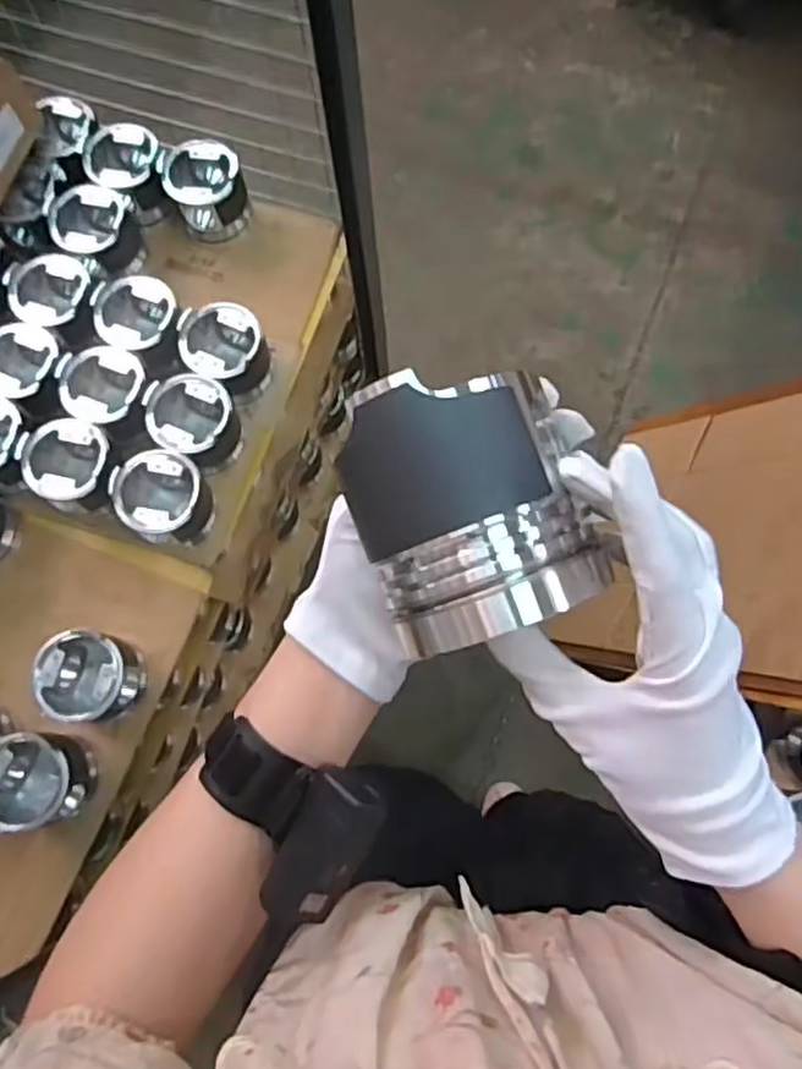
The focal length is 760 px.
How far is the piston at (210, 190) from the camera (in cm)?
102.1
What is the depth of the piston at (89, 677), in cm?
85.9
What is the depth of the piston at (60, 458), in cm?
90.8
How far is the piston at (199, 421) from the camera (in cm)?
92.8
